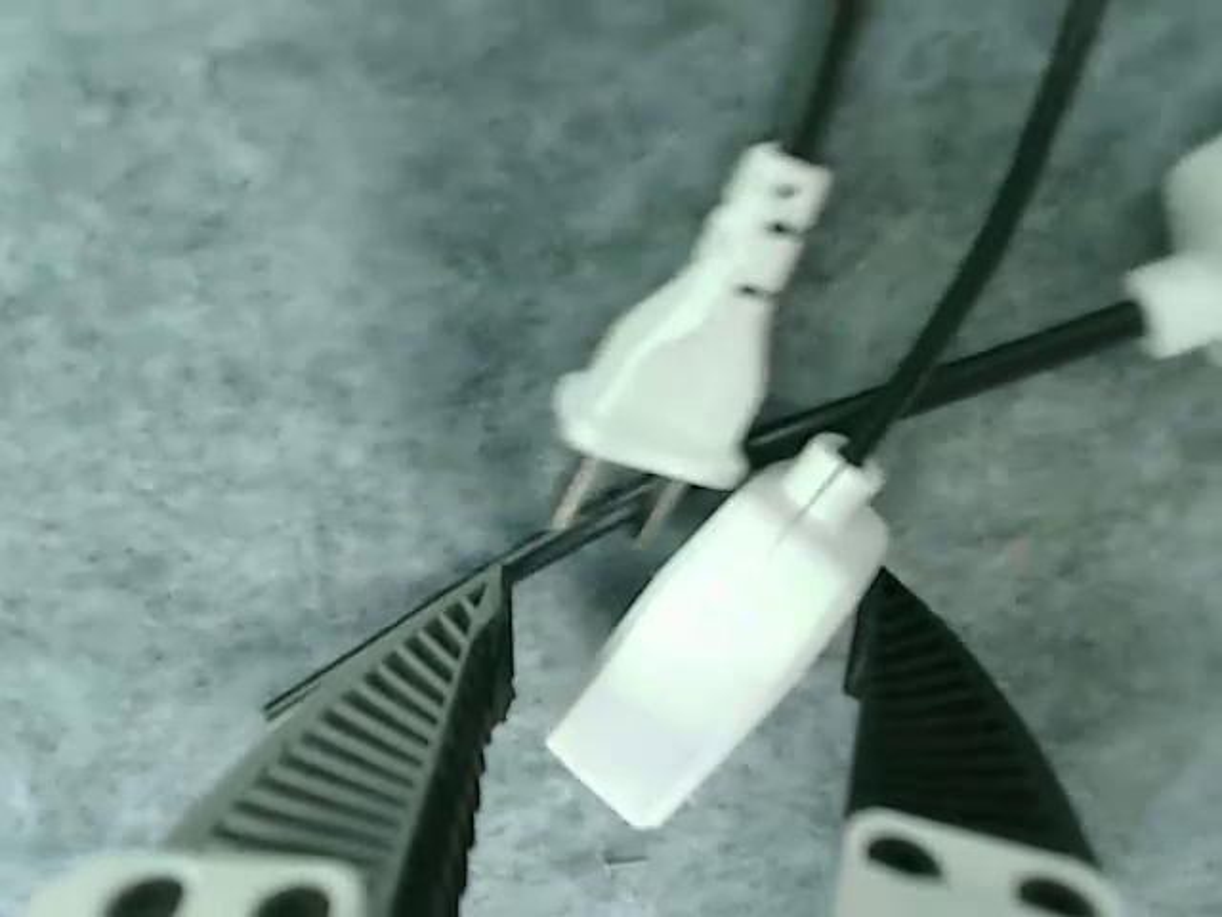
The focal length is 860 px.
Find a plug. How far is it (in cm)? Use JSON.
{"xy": [718, 639], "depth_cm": 11.5}
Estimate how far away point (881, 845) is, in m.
0.076
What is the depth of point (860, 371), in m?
0.119
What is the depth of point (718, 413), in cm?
11.2
